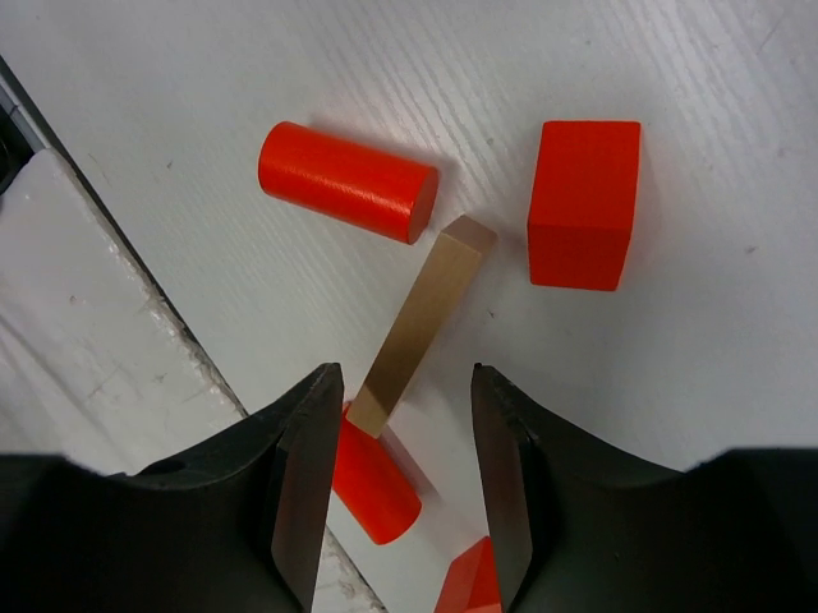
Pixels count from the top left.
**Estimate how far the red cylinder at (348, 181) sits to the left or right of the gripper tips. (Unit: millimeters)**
16 mm to the left

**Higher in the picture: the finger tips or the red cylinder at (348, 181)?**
the red cylinder at (348, 181)

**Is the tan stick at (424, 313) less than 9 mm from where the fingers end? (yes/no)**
no

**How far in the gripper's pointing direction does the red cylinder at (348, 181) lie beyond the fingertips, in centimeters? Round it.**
4 cm

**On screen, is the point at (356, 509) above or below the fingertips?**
below

